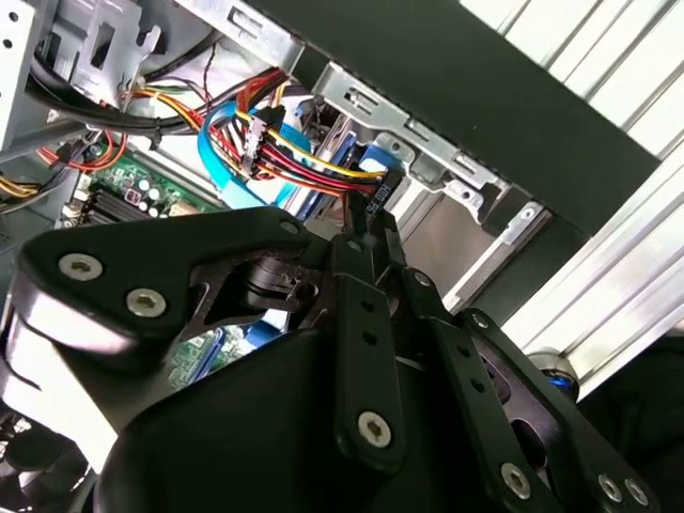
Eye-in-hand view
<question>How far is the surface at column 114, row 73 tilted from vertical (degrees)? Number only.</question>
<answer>87</answer>
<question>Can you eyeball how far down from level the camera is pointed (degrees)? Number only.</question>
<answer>63</answer>
